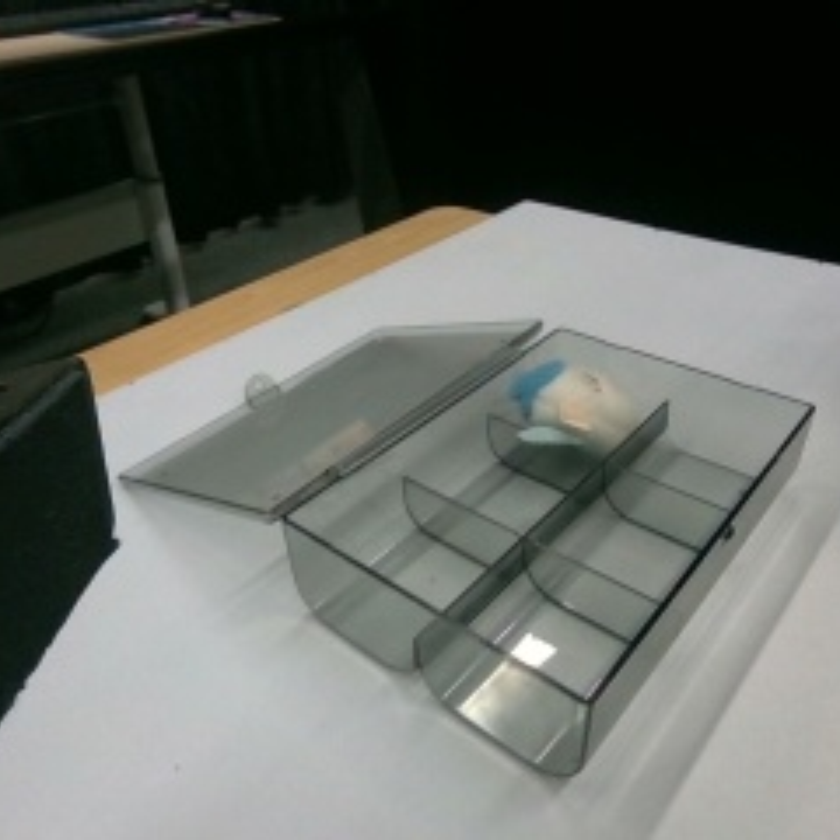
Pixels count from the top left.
Input: What's the range from the camera to the small plush toy?
Output: 31.8 cm
Input: Can you estimate how long the small plush toy is?
Output: 5.5 cm
